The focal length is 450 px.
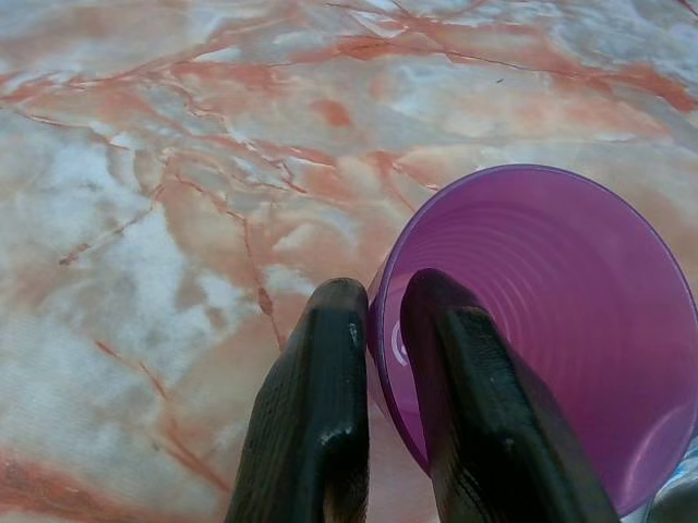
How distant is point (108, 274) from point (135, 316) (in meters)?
0.024

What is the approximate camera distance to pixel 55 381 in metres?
0.154

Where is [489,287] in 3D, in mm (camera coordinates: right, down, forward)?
(48, 8, 157)

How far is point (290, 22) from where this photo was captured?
31.5cm

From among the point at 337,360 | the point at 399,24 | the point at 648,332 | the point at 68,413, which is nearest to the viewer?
the point at 337,360

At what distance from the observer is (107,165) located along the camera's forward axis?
214 mm

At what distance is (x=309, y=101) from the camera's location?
26.3 cm

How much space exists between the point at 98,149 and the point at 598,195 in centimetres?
22.0

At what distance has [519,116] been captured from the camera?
0.286 meters

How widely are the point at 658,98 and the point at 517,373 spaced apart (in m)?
0.362

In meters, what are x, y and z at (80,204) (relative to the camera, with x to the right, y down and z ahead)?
(-0.122, -0.027, 0.199)

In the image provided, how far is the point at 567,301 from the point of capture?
136 mm

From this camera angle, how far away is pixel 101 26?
11.08 inches

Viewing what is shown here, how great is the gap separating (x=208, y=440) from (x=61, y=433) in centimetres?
4.7

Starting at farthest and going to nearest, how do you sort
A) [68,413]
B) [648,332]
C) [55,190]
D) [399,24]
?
[399,24], [55,190], [68,413], [648,332]

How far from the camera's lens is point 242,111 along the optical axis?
25.0 centimetres

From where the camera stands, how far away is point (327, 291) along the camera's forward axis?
0.283 ft

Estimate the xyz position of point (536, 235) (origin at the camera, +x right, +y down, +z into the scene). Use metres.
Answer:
(0.055, -0.008, 0.134)

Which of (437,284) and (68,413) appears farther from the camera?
(68,413)

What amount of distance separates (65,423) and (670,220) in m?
0.302

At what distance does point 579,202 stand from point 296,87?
201mm

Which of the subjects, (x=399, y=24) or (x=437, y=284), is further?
(x=399, y=24)

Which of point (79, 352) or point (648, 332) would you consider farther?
point (79, 352)
